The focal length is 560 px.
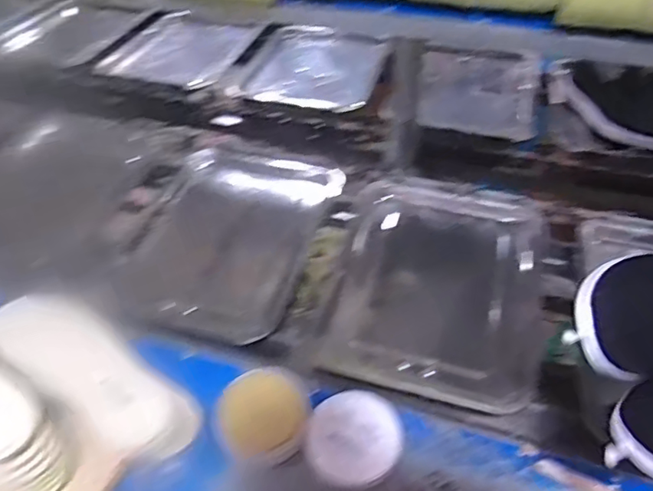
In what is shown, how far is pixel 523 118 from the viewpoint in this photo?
1.07m

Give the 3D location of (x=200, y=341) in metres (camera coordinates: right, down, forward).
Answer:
(-0.161, 0.123, 0.712)

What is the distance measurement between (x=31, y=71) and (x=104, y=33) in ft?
1.28

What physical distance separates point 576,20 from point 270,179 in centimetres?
54.5

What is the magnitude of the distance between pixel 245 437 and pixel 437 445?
216mm

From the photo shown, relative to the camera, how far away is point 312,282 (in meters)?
0.89

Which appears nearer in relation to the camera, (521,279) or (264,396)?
(264,396)

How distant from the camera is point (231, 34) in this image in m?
1.36

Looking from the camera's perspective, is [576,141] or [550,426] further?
[576,141]

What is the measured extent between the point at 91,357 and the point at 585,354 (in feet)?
1.57

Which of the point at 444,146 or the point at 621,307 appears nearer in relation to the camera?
the point at 621,307

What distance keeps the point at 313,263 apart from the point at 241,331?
0.681 ft

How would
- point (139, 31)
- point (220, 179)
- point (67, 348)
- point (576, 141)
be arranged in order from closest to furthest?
point (67, 348), point (220, 179), point (576, 141), point (139, 31)

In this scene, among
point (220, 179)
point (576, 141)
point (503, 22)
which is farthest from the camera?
point (576, 141)

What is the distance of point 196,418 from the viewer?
0.60 metres

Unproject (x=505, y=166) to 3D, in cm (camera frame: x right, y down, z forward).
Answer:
(31.7, -14.1, 98.7)

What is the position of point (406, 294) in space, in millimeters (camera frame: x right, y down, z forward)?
(182, 112, 1267)

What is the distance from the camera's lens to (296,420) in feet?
2.01

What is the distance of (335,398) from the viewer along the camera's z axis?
63.0 centimetres

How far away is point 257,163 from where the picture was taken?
93.1 cm

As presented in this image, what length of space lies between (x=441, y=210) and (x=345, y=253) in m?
0.16

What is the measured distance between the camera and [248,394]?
2.025 ft

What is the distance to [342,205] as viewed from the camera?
856 millimetres
